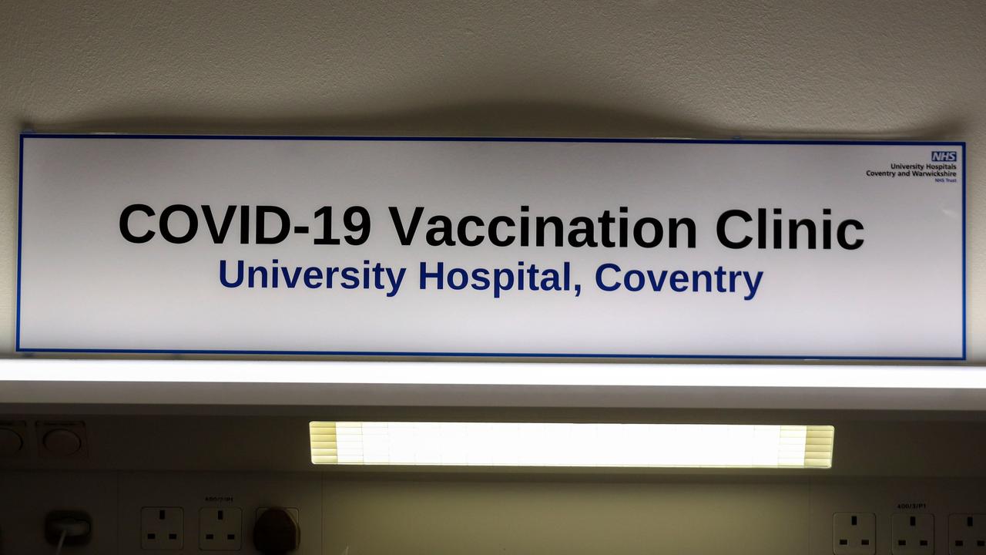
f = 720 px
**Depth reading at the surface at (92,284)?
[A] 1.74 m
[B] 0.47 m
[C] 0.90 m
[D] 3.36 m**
[C] 0.90 m

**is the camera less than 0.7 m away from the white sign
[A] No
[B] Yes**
[A] No

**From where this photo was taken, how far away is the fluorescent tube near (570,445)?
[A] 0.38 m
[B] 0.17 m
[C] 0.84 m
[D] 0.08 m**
[C] 0.84 m

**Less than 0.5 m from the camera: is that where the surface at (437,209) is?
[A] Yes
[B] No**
[B] No

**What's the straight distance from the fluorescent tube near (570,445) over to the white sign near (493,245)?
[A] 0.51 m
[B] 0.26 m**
[B] 0.26 m

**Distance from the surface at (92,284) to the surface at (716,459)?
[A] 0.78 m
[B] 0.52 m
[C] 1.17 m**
[A] 0.78 m

